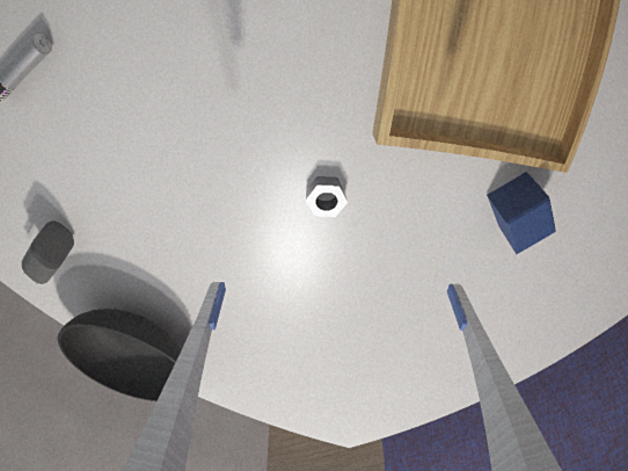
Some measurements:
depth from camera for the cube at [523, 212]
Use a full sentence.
Measured from the camera, the cube at [523, 212] is 167mm away.
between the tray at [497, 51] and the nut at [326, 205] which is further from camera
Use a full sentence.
Of the tray at [497, 51] and the nut at [326, 205], the one sitting further away is the nut.
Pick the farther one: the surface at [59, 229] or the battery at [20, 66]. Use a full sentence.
Measured from the camera, the farther of the surface at [59, 229] and the battery at [20, 66] is the surface at [59, 229].
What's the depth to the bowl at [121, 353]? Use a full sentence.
The bowl at [121, 353] is at a depth of 293mm.
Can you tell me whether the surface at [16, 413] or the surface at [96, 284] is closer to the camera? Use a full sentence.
Looking at the surface at [16, 413] and the surface at [96, 284], what sits nearer the lens is the surface at [96, 284].
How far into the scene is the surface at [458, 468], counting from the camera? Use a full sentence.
Measured from the camera, the surface at [458, 468] is 453mm away.
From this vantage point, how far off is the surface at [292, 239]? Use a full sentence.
Looking through the camera, the surface at [292, 239] is about 213mm away.
